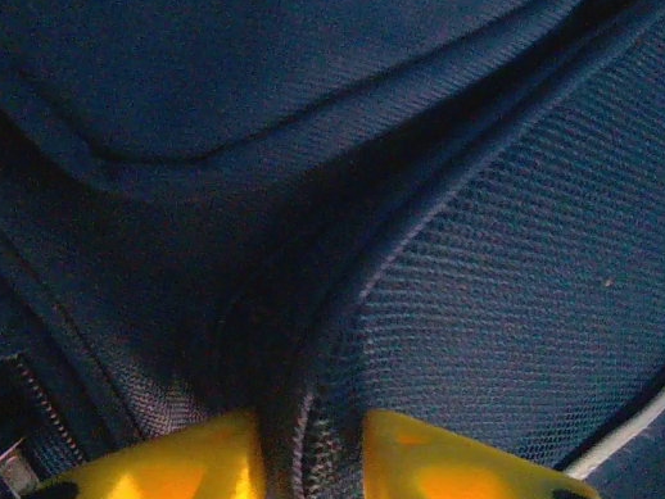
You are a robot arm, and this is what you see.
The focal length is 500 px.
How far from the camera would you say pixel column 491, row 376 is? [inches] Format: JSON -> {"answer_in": 4.4}
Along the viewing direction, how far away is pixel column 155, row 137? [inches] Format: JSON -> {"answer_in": 2.8}
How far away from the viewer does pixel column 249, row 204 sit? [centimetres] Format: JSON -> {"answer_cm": 8.3}
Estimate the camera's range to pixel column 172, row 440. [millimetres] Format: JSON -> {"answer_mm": 74}
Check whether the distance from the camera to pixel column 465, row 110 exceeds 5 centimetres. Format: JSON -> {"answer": true}
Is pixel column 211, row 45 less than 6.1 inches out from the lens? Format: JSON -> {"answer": true}
